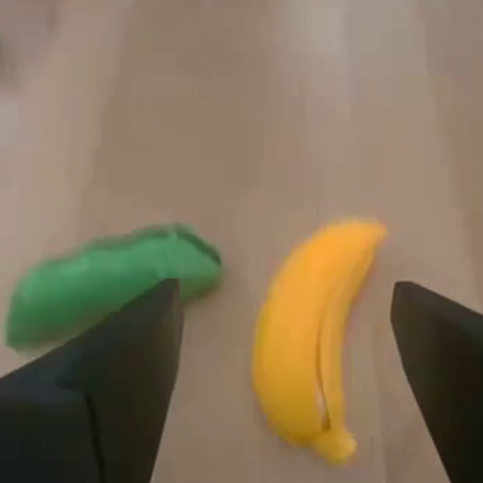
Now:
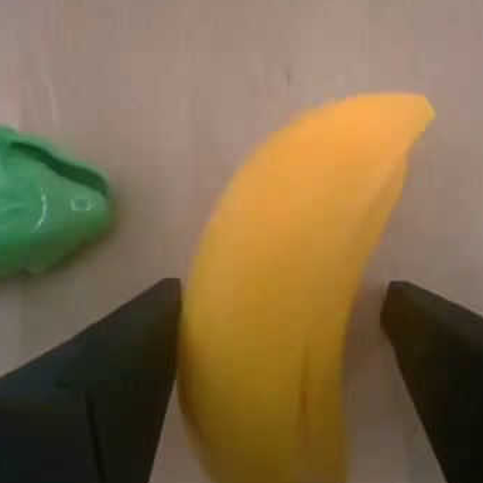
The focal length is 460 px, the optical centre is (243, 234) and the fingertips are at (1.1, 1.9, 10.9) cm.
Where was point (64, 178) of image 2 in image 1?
[201, 254]
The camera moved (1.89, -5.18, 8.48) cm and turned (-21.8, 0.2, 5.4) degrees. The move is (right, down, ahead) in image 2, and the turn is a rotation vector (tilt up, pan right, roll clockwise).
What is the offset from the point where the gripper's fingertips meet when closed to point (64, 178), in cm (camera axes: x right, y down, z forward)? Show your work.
Match in image 1: (201, 254)
Lens distortion: small
Without the rotation = (201, 254) rotated by (21.8, -0.2, -5.4) degrees = (190, 77)
Shift in x = 190 - 64 = 126 px
Pixels from centre = 190 - 243 = -53 px
Depth = (focal length × move right - pixels from centre × move ahead) / shift = (460 × 1.89 - (-53) × 8.48) / 126 = (869.4 - (-449.44)) / 126 = 1318.84 / 126 = 10.5 cm
Right of the camera = (x - centre x) × depth / focal length = (64 - 243) × 10.5 / 460 = -4.1 cm
Down from the camera = (y - centre y) × depth / focal length = (178 - 234) × 10.5 / 460 = -1.3 cm
Offset = (right, down, depth) - fingertips = (-4.1, -1.3, 10.5) - (1.1, 1.9, 10.9) = (-5.2, -3.2, -0.4) cm
Between the fingers? no
